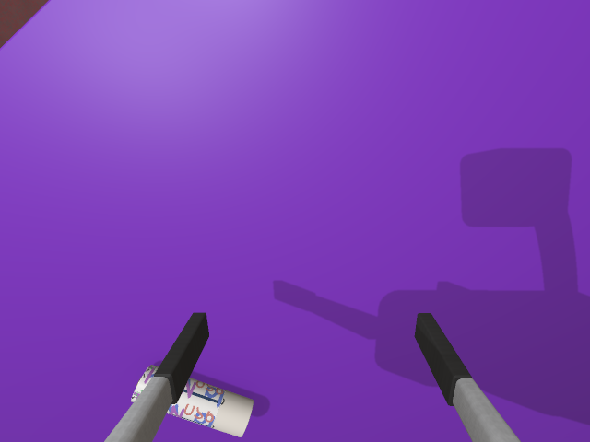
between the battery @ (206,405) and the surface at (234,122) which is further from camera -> battery @ (206,405)
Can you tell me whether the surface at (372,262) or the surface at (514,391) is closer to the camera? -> surface at (372,262)
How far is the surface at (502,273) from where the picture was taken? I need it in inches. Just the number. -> 6.0
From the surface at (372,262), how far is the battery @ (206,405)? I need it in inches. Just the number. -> 5.2
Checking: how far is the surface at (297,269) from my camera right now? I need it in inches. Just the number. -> 6.3
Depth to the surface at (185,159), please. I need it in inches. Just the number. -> 5.6
